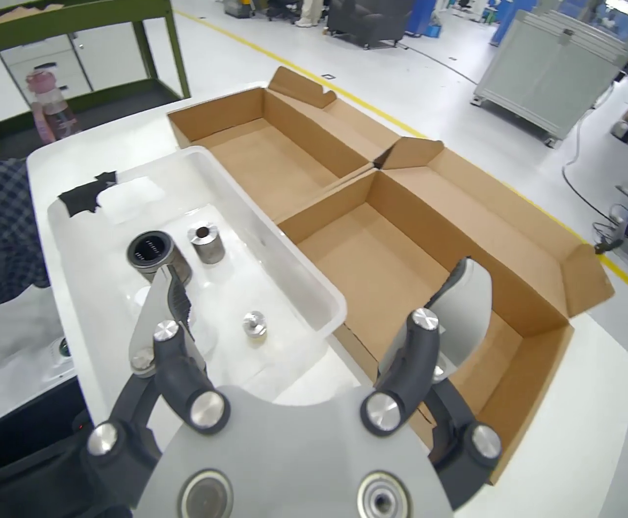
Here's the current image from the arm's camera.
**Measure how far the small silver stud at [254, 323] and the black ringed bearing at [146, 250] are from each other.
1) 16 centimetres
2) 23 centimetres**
1

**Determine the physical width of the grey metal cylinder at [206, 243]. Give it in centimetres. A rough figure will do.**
4 centimetres

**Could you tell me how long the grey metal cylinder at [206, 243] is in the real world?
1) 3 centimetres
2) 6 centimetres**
2

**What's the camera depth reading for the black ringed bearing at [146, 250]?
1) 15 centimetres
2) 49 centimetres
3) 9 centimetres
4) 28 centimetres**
4

